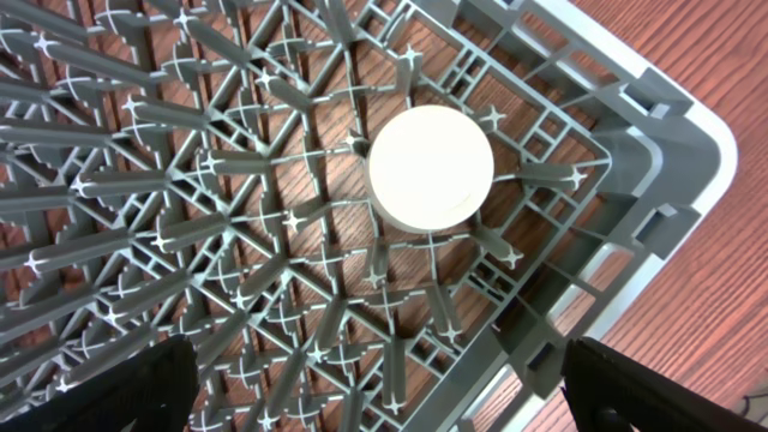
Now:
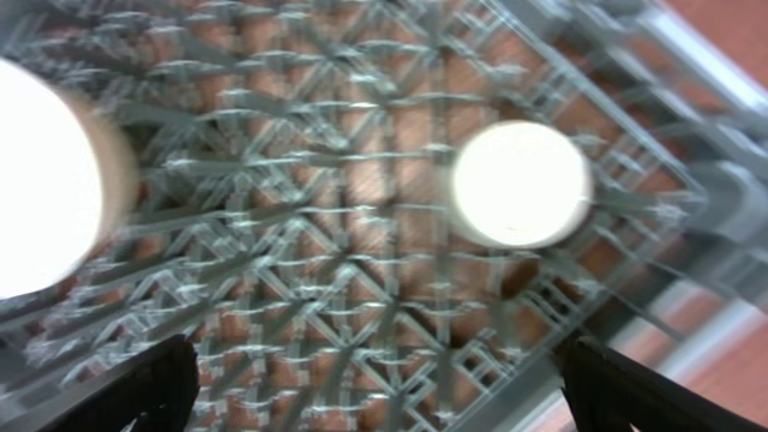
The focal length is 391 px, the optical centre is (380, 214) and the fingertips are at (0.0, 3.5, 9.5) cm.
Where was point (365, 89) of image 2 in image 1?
[273, 90]
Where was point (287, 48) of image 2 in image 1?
[201, 56]
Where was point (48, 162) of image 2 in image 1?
out of view
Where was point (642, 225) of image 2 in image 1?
[565, 195]
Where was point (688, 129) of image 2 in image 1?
[595, 99]
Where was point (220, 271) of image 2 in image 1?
[144, 297]
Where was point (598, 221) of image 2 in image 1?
[526, 196]
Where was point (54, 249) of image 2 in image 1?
out of view
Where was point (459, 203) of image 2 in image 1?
[375, 193]
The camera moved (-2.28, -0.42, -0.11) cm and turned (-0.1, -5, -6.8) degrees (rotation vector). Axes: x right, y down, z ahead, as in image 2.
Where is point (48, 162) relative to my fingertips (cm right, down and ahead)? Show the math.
Match in image 1: out of view, so can't triangulate
Depth by eye ≈ 20.1 cm
Right of the camera ≈ -17.3 cm
Down from the camera ≈ -2.7 cm
From the fingertips = (right, down, depth) − fingertips = (-17.3, -2.7, 20.1) − (0.0, 3.5, 9.5) = (-17.3, -6.2, 10.6) cm
Between the fingers? no
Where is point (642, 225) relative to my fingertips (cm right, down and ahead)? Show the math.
Match in image 1: (565, 195)
Lens distortion: small
With the camera's turn undone = (565, 195) rotated by (0.1, 5, 6.8) degrees = (610, 219)
Shift in x = 610 − 642 = -32 px
Pixels from centre = 610 − 380 = 230 px
Depth = (focal length × move right − pixels from centre × move ahead) / shift = (391 × (-2.28) − 230 × (-0.11)) / (-32) = (-891.48 − (-25.3)) / (-32) = -866.18 / (-32) = 27.1 cm
Right of the camera ≈ 18.4 cm
Down from the camera ≈ 0.7 cm
From the fingertips = (right, down, depth) − fingertips = (18.4, 0.7, 27.1) − (0.0, 3.5, 9.5) = (18.4, -2.8, 17.6) cm
Between the fingers? no
